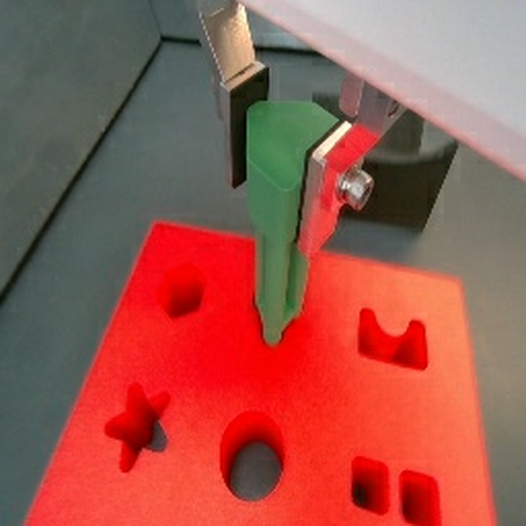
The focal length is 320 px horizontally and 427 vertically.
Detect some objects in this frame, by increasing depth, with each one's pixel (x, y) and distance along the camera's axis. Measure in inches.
red shape sorting board: [368, 399]; 7.2 in
black plastic part: [407, 177]; 10.7 in

